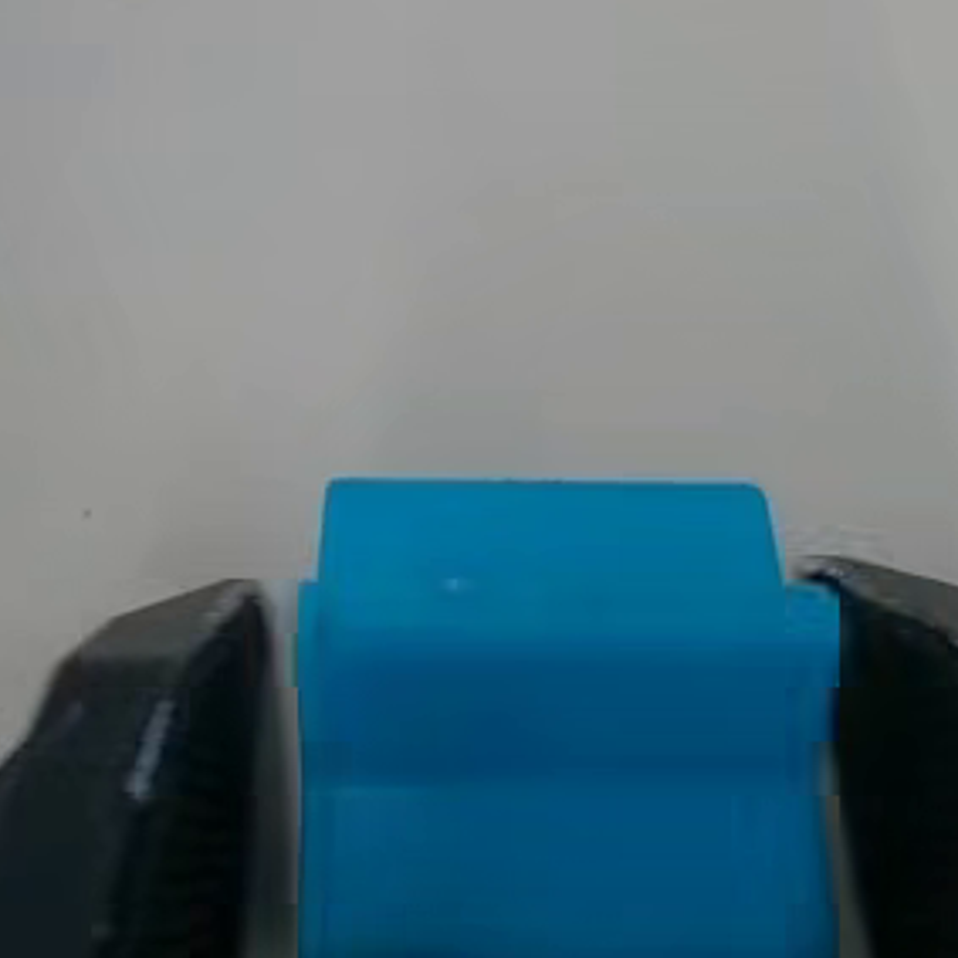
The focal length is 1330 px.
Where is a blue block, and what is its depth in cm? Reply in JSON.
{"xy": [567, 685], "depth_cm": 7.8}
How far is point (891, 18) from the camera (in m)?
0.147
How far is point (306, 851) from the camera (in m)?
0.080
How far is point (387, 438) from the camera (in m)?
0.118
